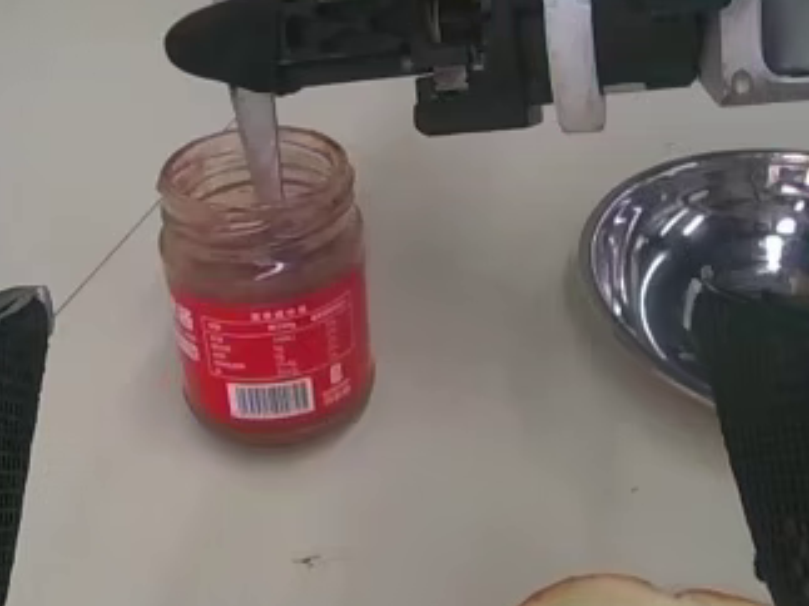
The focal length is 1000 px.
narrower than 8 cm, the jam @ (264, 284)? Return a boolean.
True
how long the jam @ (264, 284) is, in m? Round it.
It's 0.08 m long.
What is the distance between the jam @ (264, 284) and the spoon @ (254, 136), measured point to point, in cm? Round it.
It's about 4 cm.
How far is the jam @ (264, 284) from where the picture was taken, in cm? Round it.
Roughly 25 cm.
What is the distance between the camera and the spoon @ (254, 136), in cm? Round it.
Its depth is about 26 cm.
